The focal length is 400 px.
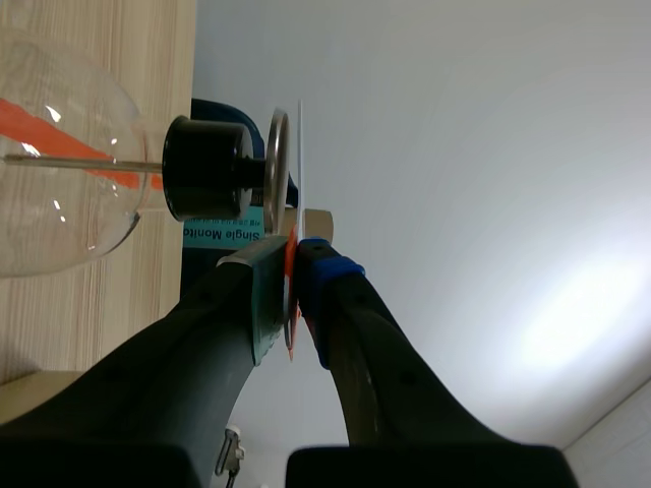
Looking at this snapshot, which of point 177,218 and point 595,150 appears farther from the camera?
point 595,150

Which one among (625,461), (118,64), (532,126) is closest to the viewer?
(118,64)

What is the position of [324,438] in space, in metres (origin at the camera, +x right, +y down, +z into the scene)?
(-0.037, 1.064, 2.133)

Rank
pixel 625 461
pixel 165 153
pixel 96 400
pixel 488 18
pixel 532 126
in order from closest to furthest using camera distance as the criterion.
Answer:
pixel 96 400 < pixel 165 153 < pixel 488 18 < pixel 532 126 < pixel 625 461

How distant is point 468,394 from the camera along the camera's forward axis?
1.818 m

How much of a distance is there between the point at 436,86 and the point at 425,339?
3.178 feet

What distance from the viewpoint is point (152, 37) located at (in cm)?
39.4

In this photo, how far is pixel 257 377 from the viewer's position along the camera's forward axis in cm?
173.0

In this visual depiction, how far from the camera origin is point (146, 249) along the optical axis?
0.406m

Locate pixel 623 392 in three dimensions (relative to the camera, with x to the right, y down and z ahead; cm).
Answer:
(131.9, 68.7, 177.6)

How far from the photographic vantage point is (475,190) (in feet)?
3.659

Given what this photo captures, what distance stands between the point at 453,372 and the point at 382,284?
0.644 m

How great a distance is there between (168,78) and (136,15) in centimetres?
8.6

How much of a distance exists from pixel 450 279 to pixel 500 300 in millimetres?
224

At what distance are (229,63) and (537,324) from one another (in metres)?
1.358

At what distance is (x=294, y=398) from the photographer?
184.4 cm

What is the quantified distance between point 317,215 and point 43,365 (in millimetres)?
474

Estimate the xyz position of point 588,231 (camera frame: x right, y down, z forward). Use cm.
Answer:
(77.7, -3.1, 119.2)

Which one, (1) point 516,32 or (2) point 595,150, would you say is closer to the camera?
(1) point 516,32

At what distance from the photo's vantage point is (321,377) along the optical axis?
173.1 centimetres

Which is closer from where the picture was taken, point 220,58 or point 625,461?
point 220,58

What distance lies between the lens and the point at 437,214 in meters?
1.167

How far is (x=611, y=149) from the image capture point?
3.385 feet
